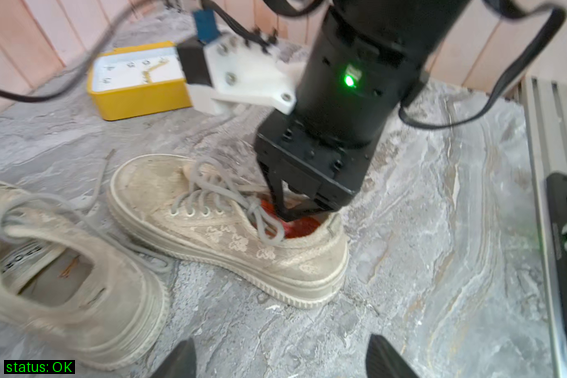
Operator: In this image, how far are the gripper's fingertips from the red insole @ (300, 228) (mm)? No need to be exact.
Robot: roughly 135 mm
